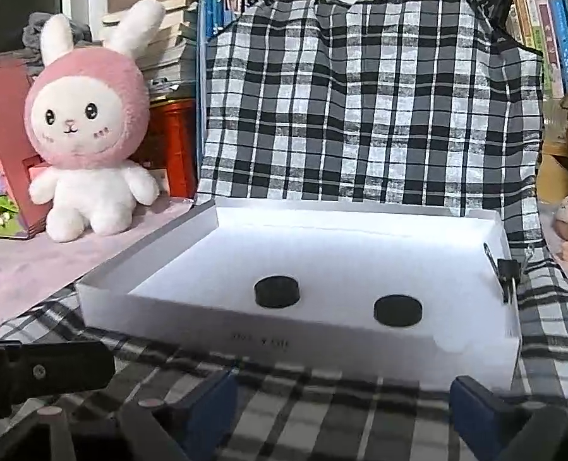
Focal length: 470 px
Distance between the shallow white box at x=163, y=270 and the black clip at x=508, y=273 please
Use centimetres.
29.5cm

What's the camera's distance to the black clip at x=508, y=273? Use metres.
0.296m

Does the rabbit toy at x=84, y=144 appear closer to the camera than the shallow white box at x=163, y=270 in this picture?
no

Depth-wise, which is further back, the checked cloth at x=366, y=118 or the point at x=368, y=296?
the checked cloth at x=366, y=118

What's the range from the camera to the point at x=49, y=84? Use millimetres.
499mm

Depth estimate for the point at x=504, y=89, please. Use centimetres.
46.3cm

